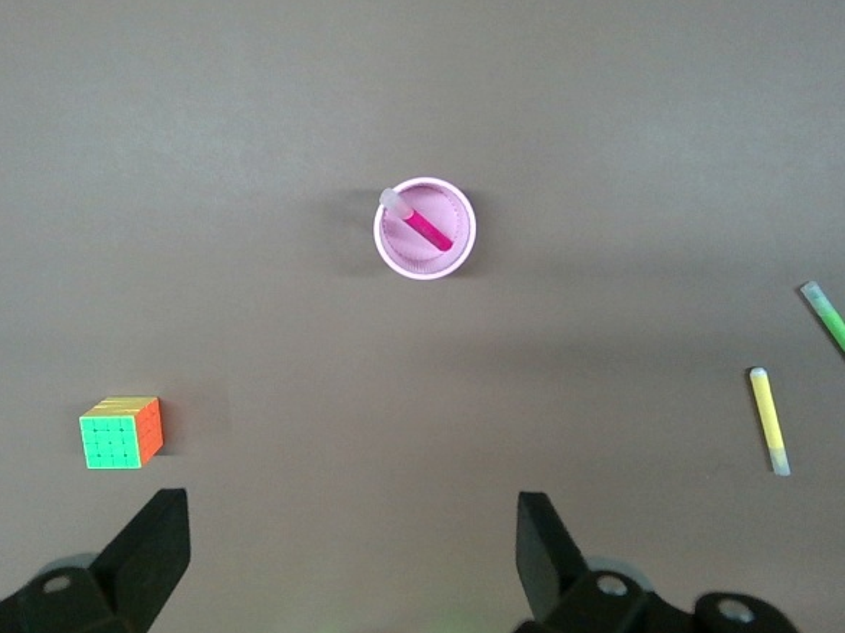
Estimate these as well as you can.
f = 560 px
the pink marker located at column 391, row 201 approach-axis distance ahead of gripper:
32.3 cm
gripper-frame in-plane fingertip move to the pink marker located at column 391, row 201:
right by 1.3 cm / up by 13.1 cm
